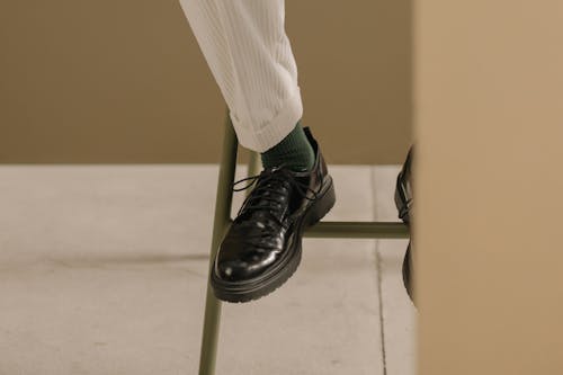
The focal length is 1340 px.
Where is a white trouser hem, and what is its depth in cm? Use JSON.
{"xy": [271, 127], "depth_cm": 192.8}
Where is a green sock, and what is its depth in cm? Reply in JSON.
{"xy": [291, 152], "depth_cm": 201.1}
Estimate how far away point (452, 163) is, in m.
0.952
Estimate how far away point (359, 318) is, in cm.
232.9
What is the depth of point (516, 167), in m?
0.957
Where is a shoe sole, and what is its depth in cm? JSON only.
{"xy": [286, 261], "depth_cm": 192.5}
